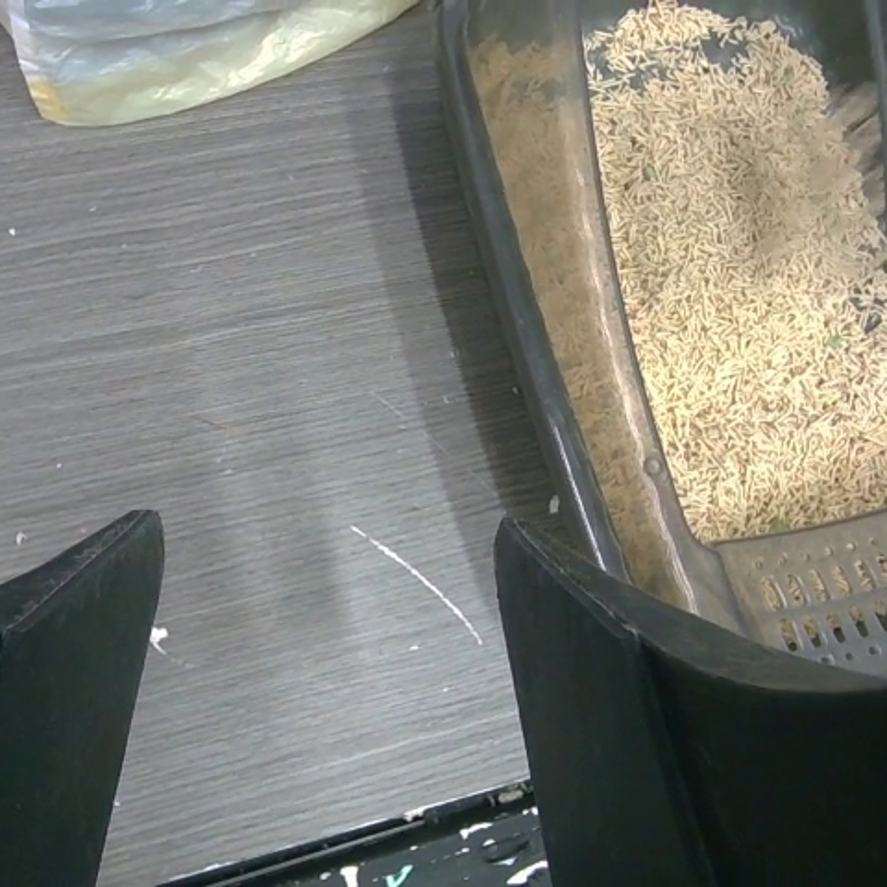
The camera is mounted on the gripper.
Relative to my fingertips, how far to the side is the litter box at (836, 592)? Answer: Right by 19.1 cm.
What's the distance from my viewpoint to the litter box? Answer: 26.9 cm.
